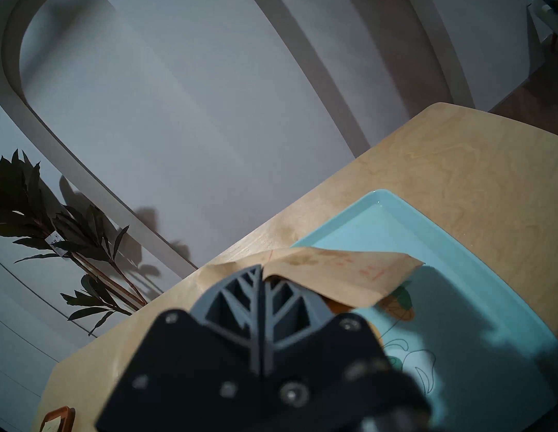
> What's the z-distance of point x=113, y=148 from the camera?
About 1.32 meters
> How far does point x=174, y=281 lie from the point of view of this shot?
About 1.61 meters
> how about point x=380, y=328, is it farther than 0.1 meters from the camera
Yes
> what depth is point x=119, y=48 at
About 1.08 meters
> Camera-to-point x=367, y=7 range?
About 1.20 meters
